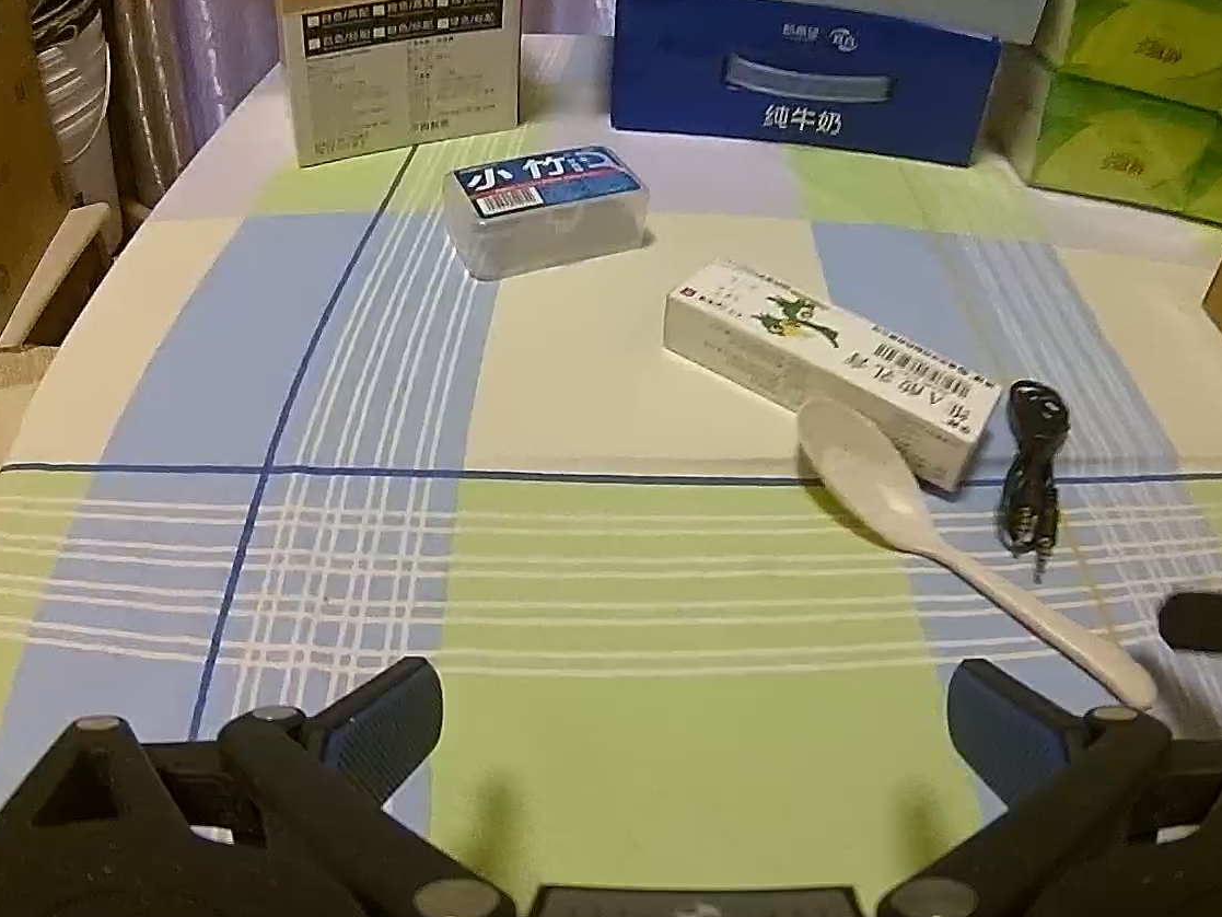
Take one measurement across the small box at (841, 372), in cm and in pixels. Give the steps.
True size ≈ 12.7 cm
Edges: (675, 289), (977, 440)
Apparent size = √((977 − 675)² + (440 − 289)²) = 338 px
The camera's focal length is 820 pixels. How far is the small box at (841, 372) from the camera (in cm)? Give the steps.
Depth = focal length × true size / apparent size = 820 × 12.7 / 338 = 30.8 cm
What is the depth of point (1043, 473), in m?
0.289
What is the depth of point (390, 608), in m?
0.232
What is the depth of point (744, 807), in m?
0.203
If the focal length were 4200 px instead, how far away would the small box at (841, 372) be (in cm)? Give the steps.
Depth = focal length × true size / apparent size = 4200 × 12.7 / 338 = 157.8 cm
